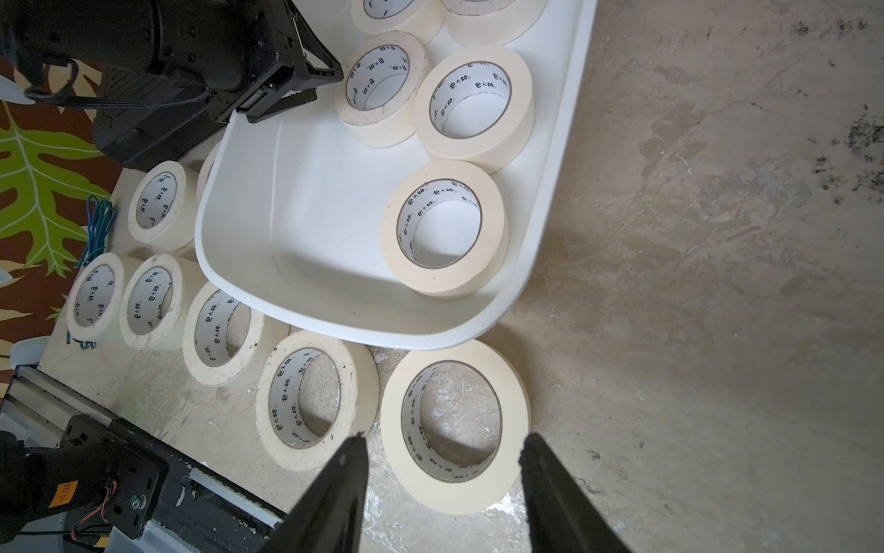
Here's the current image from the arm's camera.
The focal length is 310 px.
Operator: What is the tape roll @ column 456, row 488's position relative to the fingertips, in the tool frame?
Robot: 1.0 cm to the right, then 13.9 cm down, then 7.3 cm forward
